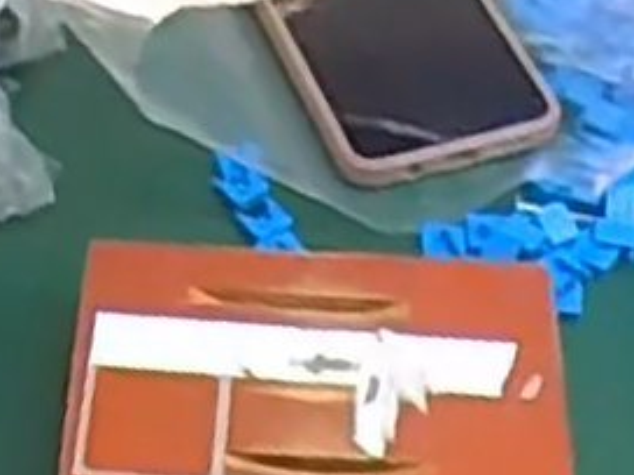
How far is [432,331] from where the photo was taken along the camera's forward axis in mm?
484

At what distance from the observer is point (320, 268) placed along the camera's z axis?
0.499 metres

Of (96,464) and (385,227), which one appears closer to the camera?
(96,464)

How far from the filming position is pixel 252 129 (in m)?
0.547

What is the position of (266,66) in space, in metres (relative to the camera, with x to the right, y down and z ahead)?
(-0.017, -0.059, 0.574)

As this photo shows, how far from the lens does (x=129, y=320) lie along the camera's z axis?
0.475 m

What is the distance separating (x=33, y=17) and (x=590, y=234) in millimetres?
201

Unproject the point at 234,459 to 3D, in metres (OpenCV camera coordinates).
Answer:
(-0.023, 0.061, 0.453)

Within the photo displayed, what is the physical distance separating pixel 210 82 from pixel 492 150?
0.099 m

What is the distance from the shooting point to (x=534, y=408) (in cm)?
47.1

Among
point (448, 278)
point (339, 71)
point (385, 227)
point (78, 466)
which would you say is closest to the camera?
point (78, 466)

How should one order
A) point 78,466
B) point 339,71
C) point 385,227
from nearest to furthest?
point 78,466 → point 385,227 → point 339,71

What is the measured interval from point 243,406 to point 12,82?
17.2 centimetres

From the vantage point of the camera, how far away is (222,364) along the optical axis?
0.471 m

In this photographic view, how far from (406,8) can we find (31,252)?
32.2 centimetres

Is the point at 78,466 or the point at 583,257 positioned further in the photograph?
the point at 583,257

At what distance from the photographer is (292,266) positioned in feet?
1.637

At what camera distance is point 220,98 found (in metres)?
0.541

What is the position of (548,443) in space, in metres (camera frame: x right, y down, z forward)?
(0.064, 0.057, 0.464)

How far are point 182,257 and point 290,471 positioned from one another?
0.255ft

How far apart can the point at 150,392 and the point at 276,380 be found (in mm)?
36

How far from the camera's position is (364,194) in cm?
56.0

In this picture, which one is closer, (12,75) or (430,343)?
(430,343)
